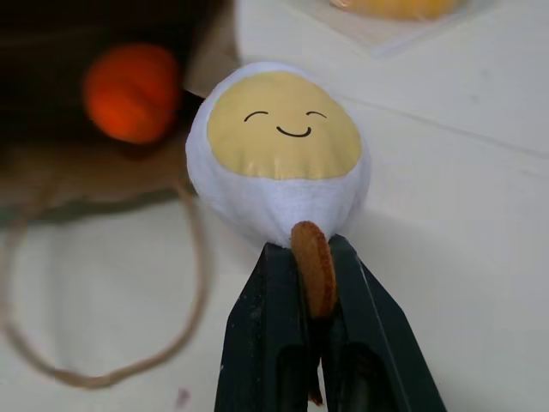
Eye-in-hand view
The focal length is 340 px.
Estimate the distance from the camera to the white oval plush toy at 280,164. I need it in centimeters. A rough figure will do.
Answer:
9 cm
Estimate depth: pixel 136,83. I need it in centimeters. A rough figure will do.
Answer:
19 cm
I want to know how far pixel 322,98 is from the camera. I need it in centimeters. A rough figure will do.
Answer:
12 cm
